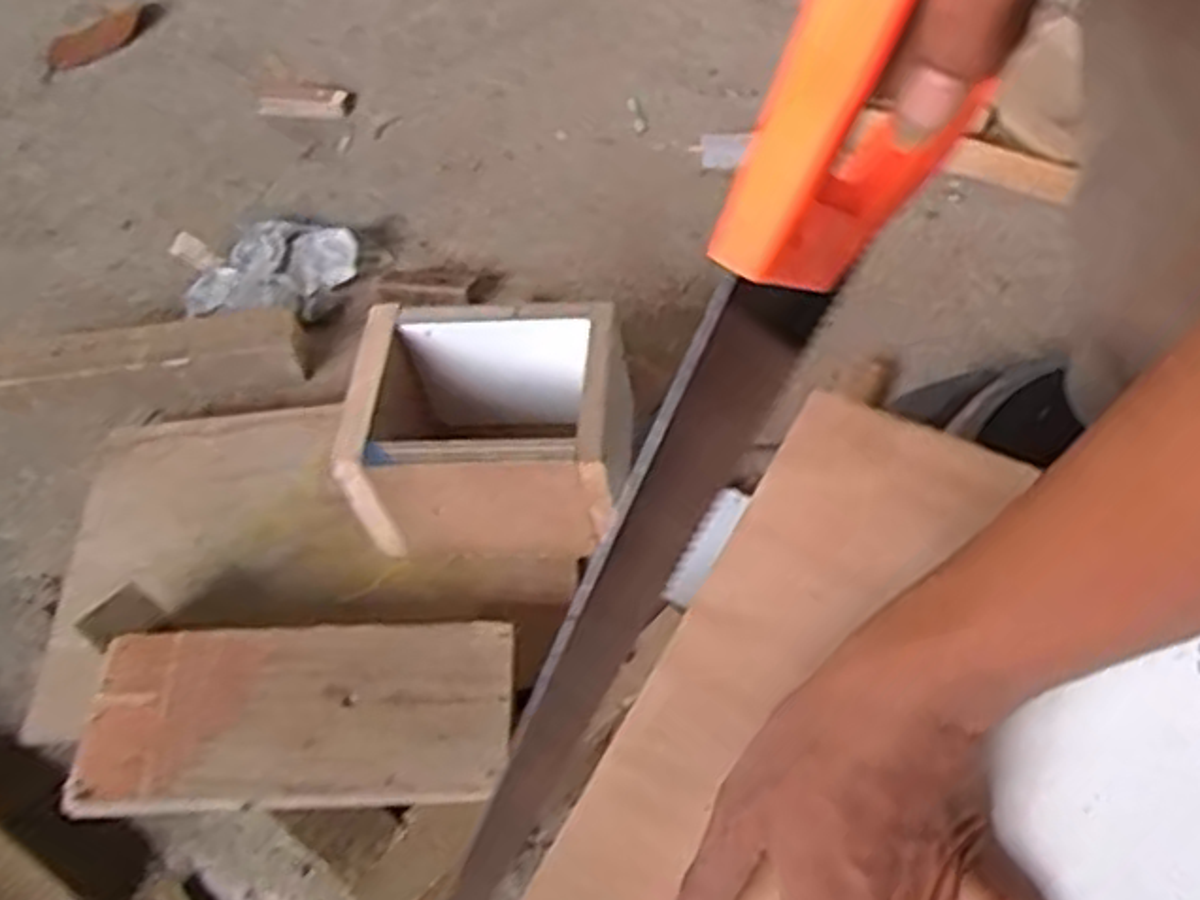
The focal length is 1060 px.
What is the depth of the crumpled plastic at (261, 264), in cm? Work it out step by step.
Edges: (205, 267), (357, 274)
Actual span ~ 12.8 cm
Span in the image = sqrt((357 - 205)**2 + (274 - 267)**2) = 152 px
Depth = focal length * actual span / span in the image = 1060 * 12.8 / 152 = 89.3 cm
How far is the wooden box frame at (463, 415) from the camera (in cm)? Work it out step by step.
Edges: (333, 434), (633, 434)
Actual span ~ 19.0 cm
Span in the image = 633 - 333 = 300 px
Depth = focal length * actual span / span in the image = 1060 * 19.0 / 300 = 67.1 cm
